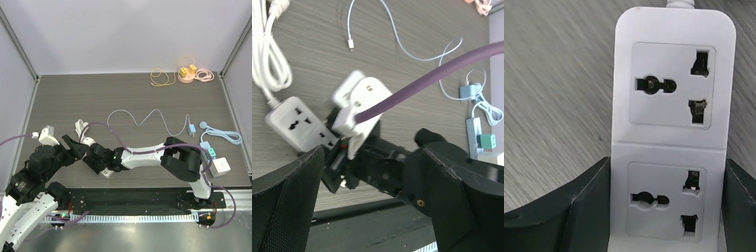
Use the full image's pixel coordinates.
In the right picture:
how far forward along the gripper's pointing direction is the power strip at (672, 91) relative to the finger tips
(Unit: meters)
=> Approximately 0.007 m.
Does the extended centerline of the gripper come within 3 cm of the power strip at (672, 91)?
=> No.
